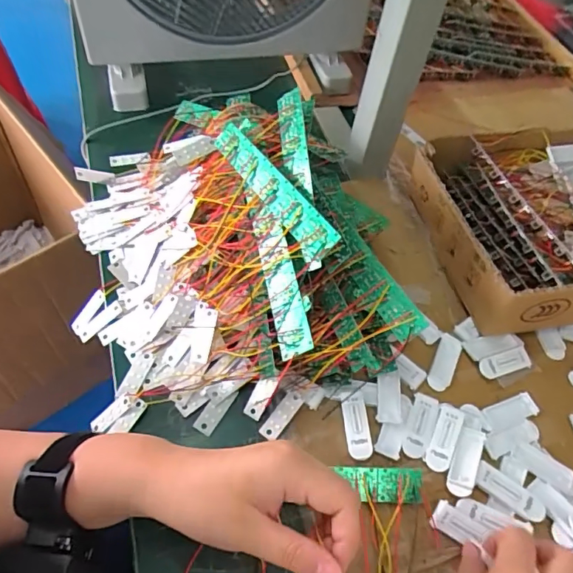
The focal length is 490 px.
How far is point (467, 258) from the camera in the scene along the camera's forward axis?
1.520ft

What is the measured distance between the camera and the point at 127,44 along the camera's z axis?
0.707 meters

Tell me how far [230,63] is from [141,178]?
230mm

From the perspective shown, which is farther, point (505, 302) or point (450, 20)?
point (450, 20)

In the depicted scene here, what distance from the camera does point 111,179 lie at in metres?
0.559

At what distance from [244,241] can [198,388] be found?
0.439 ft

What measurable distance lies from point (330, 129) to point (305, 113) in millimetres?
291

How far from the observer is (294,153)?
415mm

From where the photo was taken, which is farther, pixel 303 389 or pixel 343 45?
pixel 343 45

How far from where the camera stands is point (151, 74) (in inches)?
26.56

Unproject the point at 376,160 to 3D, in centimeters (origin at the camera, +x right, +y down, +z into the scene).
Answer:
(10.5, -14.7, 56.8)

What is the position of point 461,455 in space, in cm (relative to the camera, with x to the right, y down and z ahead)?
(14.3, 13.9, 39.8)

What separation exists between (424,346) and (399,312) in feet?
0.329

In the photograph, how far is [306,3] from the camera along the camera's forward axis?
24.51 inches

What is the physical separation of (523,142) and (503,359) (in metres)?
0.267

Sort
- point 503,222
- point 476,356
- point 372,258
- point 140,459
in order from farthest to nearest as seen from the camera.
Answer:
point 503,222
point 476,356
point 372,258
point 140,459

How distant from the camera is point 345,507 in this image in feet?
0.901

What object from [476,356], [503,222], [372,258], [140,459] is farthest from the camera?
[503,222]

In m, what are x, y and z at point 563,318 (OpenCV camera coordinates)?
(0.268, 0.031, 0.468)

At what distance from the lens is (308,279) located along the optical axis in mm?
387

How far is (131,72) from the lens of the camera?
0.641m
